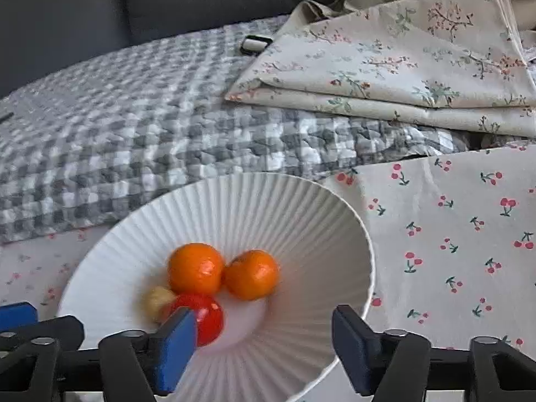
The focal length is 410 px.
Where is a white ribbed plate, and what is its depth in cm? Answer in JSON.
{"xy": [271, 353], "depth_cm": 23.0}
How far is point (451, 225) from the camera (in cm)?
28.1
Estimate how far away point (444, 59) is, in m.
0.388
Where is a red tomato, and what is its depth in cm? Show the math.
Pixel: (207, 311)
Endpoints: (175, 297), (219, 334)
Size in pixels = √((219 - 175)² + (334 - 297)²) = 57 px
Actual size ≈ 3.5 cm
Distance = focal length × actual size / size in pixels = 410 × 3.5 / 57 = 25.2 cm
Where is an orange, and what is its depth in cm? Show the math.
Pixel: (253, 274)
Endpoints: (233, 295), (271, 256)
Size in pixels = √((271 - 233)² + (295 - 256)²) = 54 px
Actual size ≈ 3.5 cm
Distance = focal length × actual size / size in pixels = 410 × 3.5 / 54 = 26.6 cm
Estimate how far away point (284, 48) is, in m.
0.462
